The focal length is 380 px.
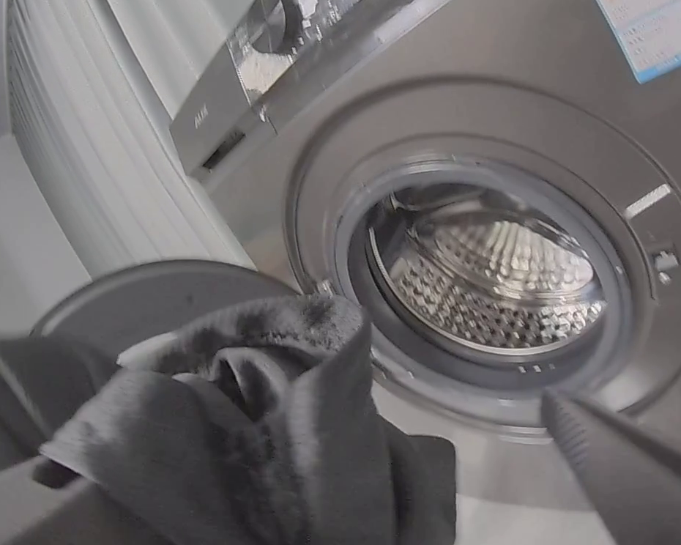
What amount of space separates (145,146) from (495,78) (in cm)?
153.2

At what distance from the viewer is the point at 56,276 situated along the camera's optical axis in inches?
131.95

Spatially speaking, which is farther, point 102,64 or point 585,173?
point 102,64

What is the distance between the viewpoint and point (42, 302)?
3211 millimetres

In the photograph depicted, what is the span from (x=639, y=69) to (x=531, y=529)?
2.238ft

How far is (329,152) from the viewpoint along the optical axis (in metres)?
0.369

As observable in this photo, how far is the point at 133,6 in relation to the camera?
1001mm

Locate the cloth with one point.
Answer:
[282,429]

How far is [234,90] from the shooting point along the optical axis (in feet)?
1.234

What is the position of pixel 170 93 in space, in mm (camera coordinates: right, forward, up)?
(-579, 1120, 572)

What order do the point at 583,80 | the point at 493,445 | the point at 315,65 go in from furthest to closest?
the point at 493,445, the point at 315,65, the point at 583,80

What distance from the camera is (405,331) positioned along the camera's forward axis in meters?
0.525

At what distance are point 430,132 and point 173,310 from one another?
0.330 metres

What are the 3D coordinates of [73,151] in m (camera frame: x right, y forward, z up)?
(-1.726, 2.085, 0.696)

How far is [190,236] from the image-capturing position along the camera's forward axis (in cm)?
159.3

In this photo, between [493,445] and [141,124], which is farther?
[141,124]

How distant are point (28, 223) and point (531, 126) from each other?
4.488 m

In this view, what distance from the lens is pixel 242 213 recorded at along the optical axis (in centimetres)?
51.4
